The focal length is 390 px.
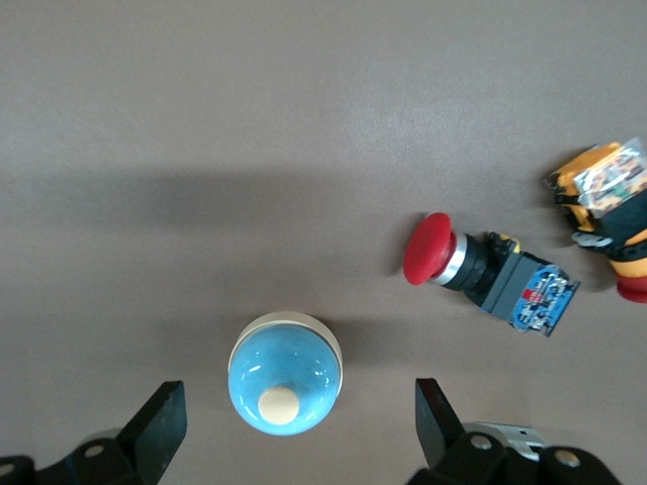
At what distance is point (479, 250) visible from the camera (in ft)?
0.609

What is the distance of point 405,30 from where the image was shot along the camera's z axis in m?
0.192

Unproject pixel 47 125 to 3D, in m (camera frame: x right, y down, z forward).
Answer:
(-0.145, -0.062, 0.202)

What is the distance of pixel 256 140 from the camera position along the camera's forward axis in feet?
0.665

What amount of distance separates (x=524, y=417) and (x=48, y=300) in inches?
11.31

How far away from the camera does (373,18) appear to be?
191mm

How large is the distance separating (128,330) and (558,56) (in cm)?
27.3

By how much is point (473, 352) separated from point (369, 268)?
7.9 centimetres

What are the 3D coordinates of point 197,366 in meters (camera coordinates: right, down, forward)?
(-0.075, 0.072, 0.228)

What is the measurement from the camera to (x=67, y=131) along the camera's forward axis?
0.665 feet

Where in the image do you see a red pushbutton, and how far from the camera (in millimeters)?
[484,274], 189 millimeters

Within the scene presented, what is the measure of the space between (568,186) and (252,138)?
15.9 centimetres

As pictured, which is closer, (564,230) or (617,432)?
(564,230)

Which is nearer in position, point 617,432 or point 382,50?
point 382,50

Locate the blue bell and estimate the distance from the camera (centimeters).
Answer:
[284, 373], 19.0 centimeters

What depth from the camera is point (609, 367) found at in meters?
0.227

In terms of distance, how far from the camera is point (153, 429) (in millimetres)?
121

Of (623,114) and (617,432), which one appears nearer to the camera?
(623,114)

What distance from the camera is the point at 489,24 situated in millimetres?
191
